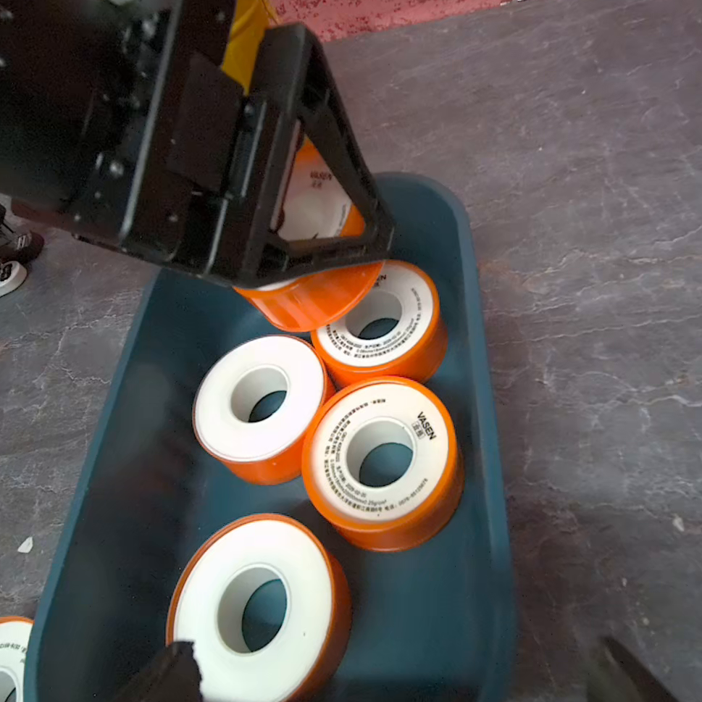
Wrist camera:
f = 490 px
Would the orange sealing tape roll at pixel <387, 508> make it through a 40mm-wide passage? Write 1 for yes and 0 for no.
Answer: 0
